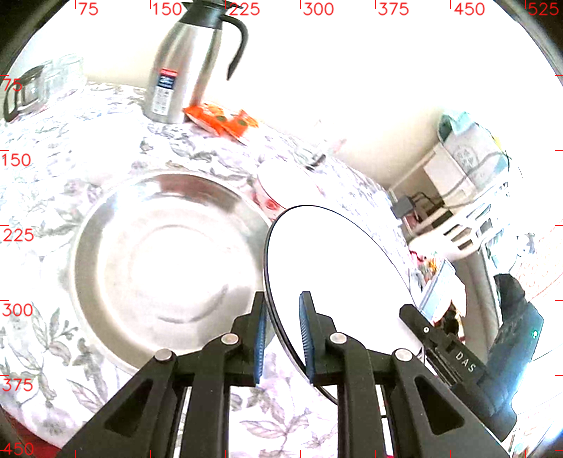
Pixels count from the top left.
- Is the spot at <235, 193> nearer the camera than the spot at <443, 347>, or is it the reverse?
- The spot at <443, 347>
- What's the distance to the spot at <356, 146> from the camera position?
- 608 mm
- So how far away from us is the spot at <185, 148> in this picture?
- 331 mm
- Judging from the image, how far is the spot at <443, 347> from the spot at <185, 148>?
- 440 mm
